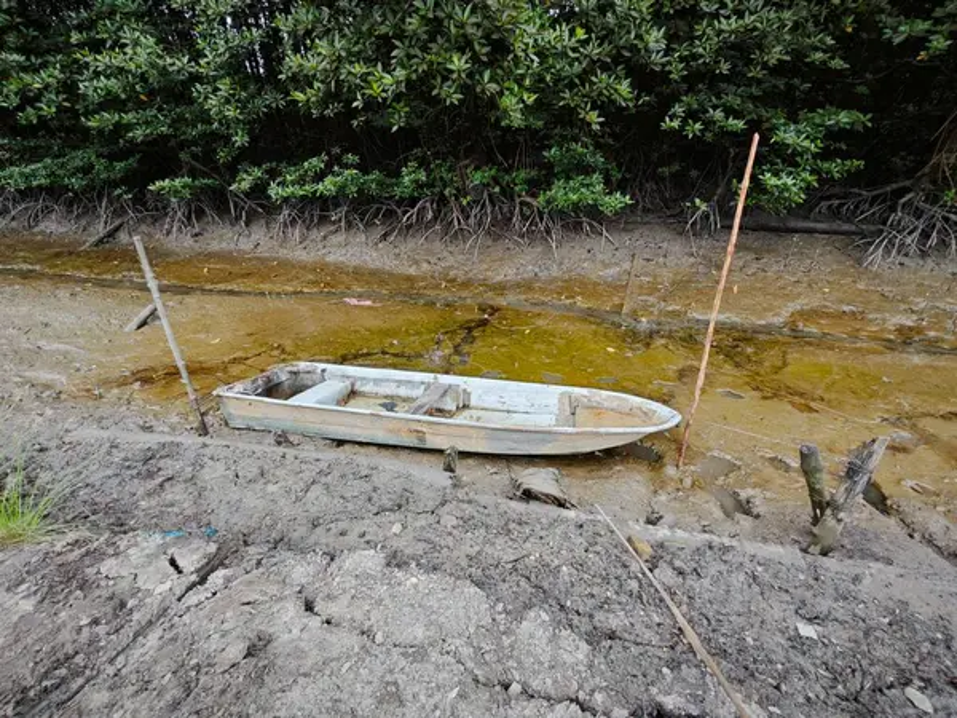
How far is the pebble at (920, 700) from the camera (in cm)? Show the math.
Endpoints: (904, 688), (933, 712)
Actual size ≈ 16.3 cm
Size in the image = √((933 − 904)² + (712 − 688)²) = 38 px
Focal length ≈ 470 px
Depth = focal length × actual size / size in the image = 470 × 16.3 / 38 = 201.6 cm
